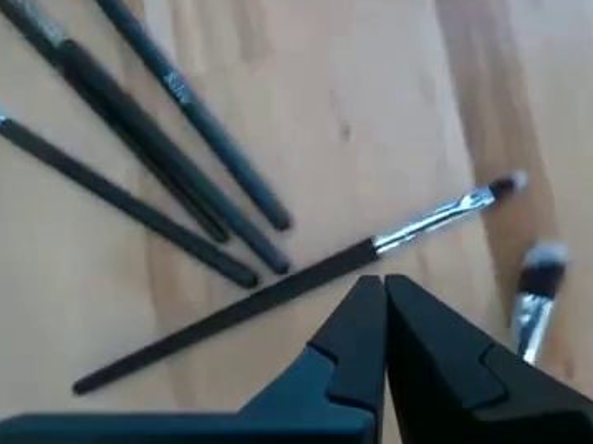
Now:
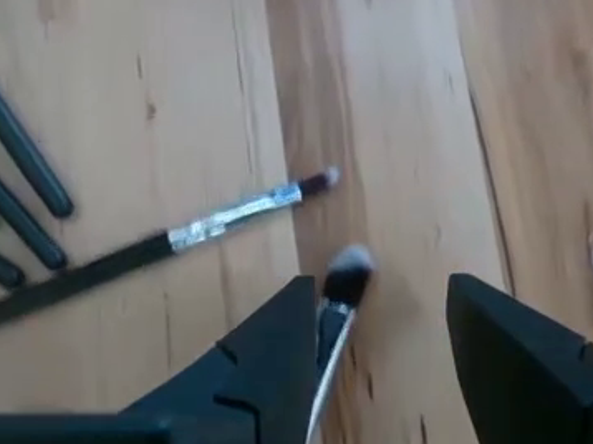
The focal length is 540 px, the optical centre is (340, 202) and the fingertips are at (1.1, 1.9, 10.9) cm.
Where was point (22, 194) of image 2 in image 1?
[249, 214]
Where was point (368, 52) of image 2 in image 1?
[541, 53]
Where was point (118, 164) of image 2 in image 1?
[323, 182]
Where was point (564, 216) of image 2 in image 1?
out of view
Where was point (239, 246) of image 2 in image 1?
[435, 248]
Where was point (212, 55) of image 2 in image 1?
[395, 76]
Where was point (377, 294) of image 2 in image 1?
[571, 286]
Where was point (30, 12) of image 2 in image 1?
[235, 55]
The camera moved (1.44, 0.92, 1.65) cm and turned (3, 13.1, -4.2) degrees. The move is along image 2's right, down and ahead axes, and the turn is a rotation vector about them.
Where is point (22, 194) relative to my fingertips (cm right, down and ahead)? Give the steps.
In image 1: (249, 214)
Lens distortion: small
Without the rotation = (249, 214) rotated by (-3, -13.1, 4.2) degrees = (112, 232)
Parallax in x = 112 - 22 = 90 px
Pixels from centre = 112 - 340 = -228 px
Depth = (focal length * move right - pixels from centre * move ahead) / parallax = (540 * 1.44 - (-228) * 1.65) / 90 = (777.6 - (-376.2)) / 90 = 1153.8 / 90 = 12.8 cm
Right of the camera = (x - centre x) * depth / focal length = (22 - 340) * 12.8 / 540 = -7.5 cm
Down from the camera = (y - centre y) * depth / focal length = (194 - 202) * 12.8 / 540 = -0.2 cm
Offset = (right, down, depth) - fingertips = (-7.5, -0.2, 12.8) - (1.1, 1.9, 10.9) = (-8.6, -2.1, 1.9) cm
Is that point where the fingertips would close? no
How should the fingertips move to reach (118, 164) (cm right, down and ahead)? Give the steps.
In image 1: (323, 182)
Lens distortion: small
Without the rotation = (323, 182) rotated by (-3, -13.1, 4.2) degrees = (197, 204)
Parallax in x = 197 - 118 = 79 px
Pixels from centre = 197 - 340 = -143 px
Depth = (focal length * move right - pixels from centre * move ahead) / parallax = (540 * 1.44 - (-143) * 1.65) / 79 = (777.6 - (-235.95)) / 79 = 1013.55 / 79 = 12.8 cm
Right of the camera = (x - centre x) * depth / focal length = (118 - 340) * 12.8 / 540 = -5.3 cm
Down from the camera = (y - centre y) * depth / focal length = (164 - 202) * 12.8 / 540 = -0.9 cm
Offset = (right, down, depth) - fingertips = (-5.3, -0.9, 12.8) - (1.1, 1.9, 10.9) = (-6.4, -2.8, 1.9) cm
Is that point where the fingertips would close? no
